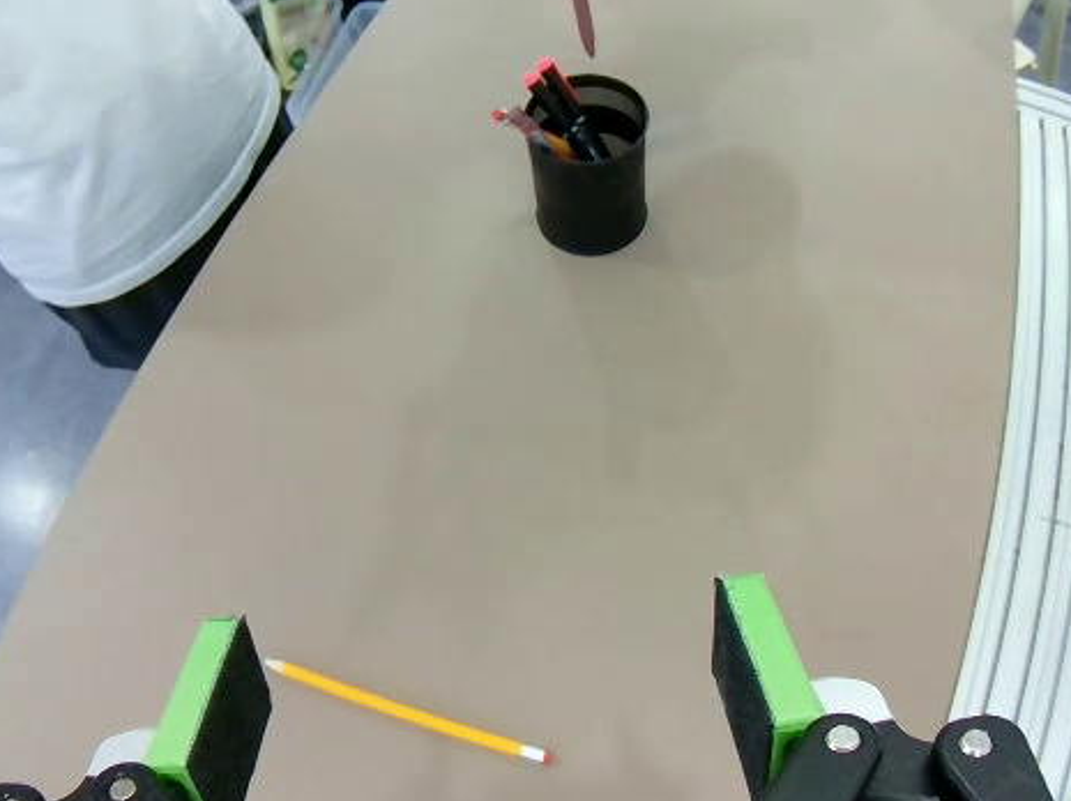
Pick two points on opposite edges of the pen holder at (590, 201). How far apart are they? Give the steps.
Physical span ~ 7.3 cm
Edge pixels: (532, 163), (643, 165)
Span in the image = sqrt((643 - 532)**2 + (165 - 163)**2) = 111 px
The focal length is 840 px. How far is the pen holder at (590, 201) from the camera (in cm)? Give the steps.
Distance = focal length * physical span / span in the image = 840 * 7.3 / 111 = 55.2 cm
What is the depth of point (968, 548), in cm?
45.2
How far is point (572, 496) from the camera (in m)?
0.51
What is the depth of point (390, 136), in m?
0.68
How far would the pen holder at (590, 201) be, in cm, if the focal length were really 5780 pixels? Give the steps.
Distance = focal length * physical span / span in the image = 5780 * 7.3 / 111 = 380.1 cm
